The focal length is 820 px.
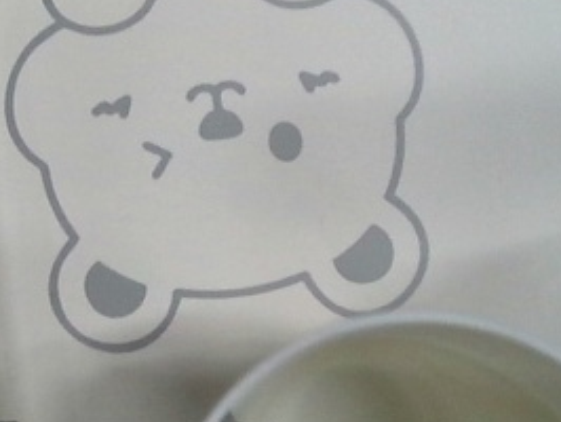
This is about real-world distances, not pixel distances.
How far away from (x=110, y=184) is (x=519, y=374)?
103 millimetres

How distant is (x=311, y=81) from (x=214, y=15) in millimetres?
29

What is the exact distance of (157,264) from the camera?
20.2 cm

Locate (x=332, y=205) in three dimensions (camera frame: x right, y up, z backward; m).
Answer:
(0.012, 0.001, -0.207)

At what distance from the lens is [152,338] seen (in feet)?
0.662

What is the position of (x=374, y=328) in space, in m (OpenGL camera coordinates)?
(0.020, -0.026, -0.187)

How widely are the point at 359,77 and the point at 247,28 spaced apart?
30 mm

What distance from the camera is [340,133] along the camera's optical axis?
0.207 m

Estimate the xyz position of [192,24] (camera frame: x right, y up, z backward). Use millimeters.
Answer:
(-22, 47, -201)

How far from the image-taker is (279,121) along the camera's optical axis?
20.5 centimetres

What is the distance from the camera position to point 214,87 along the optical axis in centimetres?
20.3

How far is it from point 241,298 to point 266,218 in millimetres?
21

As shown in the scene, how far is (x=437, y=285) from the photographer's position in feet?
0.693

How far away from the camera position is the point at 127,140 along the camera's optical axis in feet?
0.656

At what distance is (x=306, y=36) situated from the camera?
20.5 cm

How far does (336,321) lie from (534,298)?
50 mm

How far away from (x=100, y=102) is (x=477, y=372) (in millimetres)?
108

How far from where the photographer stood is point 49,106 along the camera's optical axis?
7.76 inches
